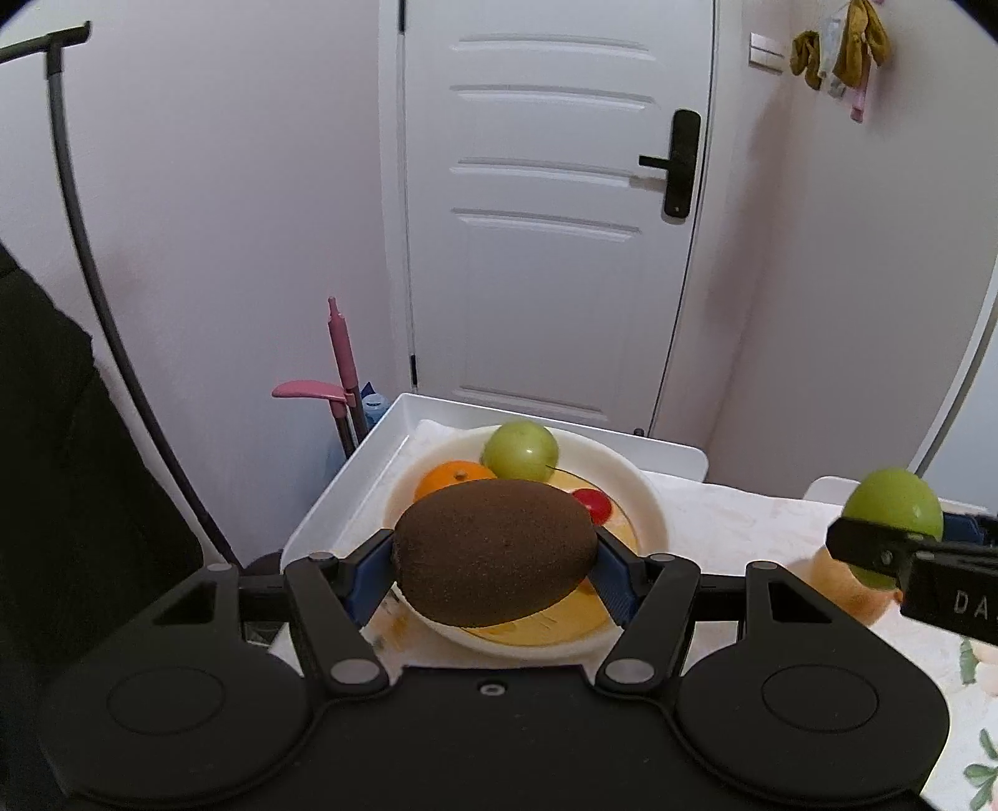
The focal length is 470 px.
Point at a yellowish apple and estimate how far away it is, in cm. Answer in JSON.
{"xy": [842, 590], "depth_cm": 23.3}
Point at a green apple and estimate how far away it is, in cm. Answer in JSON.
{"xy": [521, 451], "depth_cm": 33.7}
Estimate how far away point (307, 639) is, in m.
0.07
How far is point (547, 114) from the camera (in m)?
0.94
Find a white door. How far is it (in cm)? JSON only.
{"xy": [549, 219], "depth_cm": 110.6}
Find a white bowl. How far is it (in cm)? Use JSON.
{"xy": [646, 500], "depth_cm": 33.2}
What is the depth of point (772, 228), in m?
0.92
